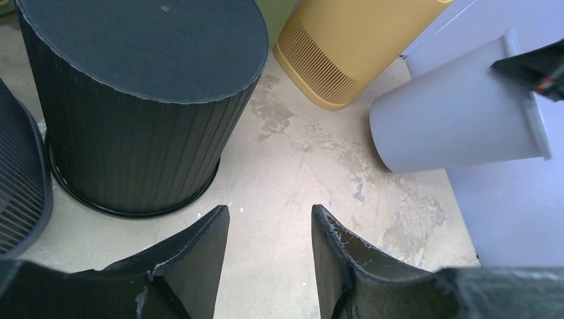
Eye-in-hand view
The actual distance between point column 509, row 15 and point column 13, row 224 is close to 106 cm.
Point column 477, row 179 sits 78 cm from the camera.
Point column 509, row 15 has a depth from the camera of 73 cm.
